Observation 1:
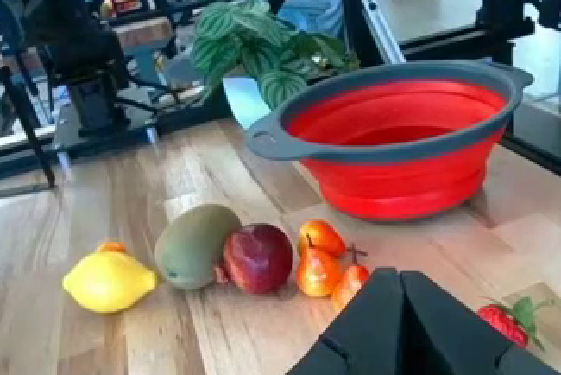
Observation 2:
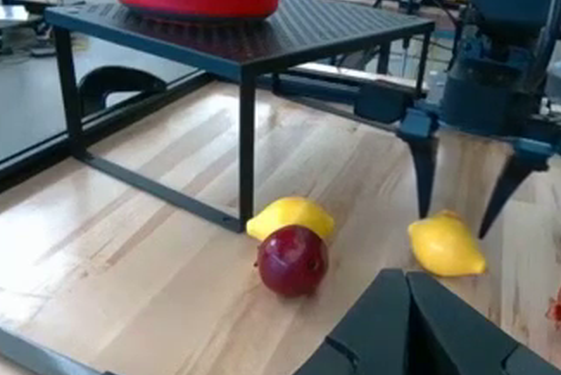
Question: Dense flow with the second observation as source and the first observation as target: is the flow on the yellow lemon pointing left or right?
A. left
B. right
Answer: A

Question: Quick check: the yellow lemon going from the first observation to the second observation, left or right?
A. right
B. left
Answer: A

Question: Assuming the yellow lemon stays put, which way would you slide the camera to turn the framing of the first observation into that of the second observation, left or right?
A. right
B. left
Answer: B

